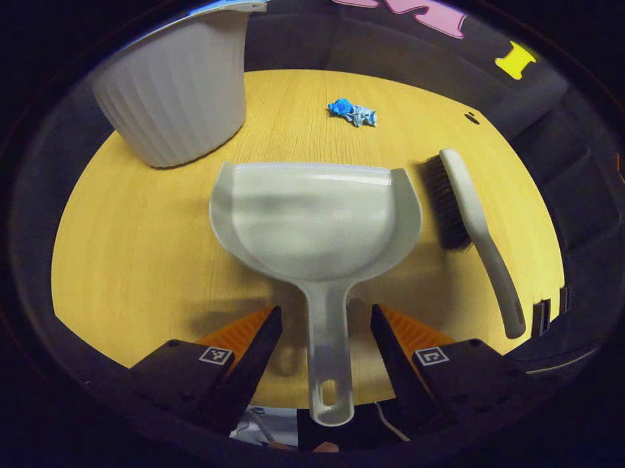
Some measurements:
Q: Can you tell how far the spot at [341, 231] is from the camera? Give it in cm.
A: About 18.1 centimeters.
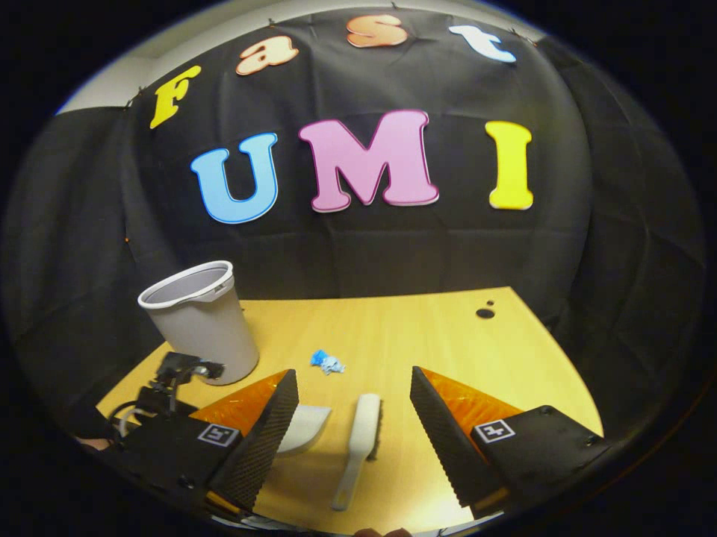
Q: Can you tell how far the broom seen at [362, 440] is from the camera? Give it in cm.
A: About 22.9 centimeters.
